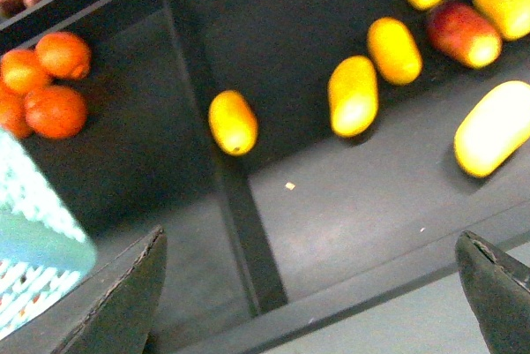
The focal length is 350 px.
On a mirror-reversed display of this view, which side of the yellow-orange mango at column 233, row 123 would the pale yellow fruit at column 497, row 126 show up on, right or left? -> left
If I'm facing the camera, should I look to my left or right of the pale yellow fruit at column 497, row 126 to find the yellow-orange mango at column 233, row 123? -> right
